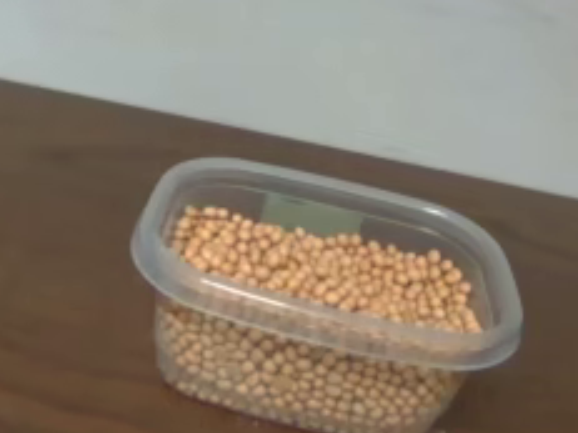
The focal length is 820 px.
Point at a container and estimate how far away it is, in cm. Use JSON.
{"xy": [326, 369], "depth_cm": 31.6}
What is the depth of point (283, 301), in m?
0.30
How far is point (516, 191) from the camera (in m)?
0.61
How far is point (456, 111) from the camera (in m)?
0.59
